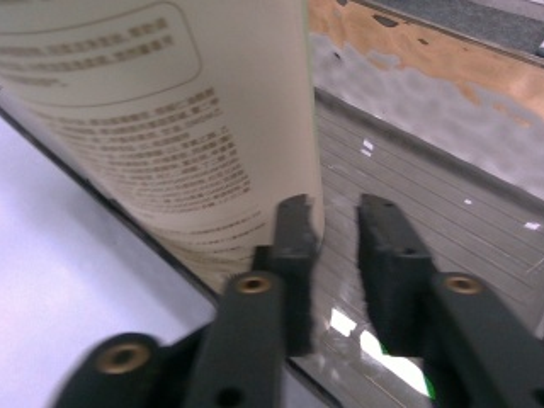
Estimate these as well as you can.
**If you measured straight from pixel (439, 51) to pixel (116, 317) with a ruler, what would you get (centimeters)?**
21 centimeters

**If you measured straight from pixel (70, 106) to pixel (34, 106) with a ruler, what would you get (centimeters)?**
1 centimeter

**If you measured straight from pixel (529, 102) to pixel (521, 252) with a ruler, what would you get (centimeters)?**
7 centimeters

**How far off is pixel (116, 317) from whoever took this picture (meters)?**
0.20 meters

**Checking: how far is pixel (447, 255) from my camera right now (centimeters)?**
18 centimeters

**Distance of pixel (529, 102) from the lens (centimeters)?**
15 centimeters

